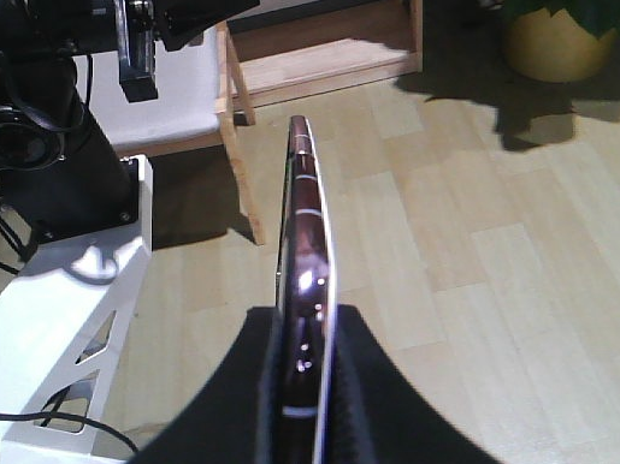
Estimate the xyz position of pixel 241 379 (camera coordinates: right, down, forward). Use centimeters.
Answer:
(-1.0, 2.1, 8.7)

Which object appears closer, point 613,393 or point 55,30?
point 55,30

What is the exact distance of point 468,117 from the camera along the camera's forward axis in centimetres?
164.8

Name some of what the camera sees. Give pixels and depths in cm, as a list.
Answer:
- light wooden shelf [325, 59]: 179.4 cm

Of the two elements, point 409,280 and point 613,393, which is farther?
point 409,280

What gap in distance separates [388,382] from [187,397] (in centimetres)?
125.1

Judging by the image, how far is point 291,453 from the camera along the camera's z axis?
0.285ft

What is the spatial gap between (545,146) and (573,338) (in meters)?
0.55

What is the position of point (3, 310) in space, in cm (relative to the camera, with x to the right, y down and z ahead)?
(-25.9, 6.6, 50.5)

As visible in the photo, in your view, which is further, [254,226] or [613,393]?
[254,226]

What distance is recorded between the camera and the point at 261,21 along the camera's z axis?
1.93 m

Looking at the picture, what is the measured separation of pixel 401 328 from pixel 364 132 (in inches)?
24.67

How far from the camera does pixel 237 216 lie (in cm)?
156.2

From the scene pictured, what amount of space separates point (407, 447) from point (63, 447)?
1.618 feet

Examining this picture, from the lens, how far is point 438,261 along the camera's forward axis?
138.2 cm

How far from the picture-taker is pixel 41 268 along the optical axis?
510 mm

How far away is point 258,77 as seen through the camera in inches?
70.60

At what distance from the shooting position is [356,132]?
1.68 metres
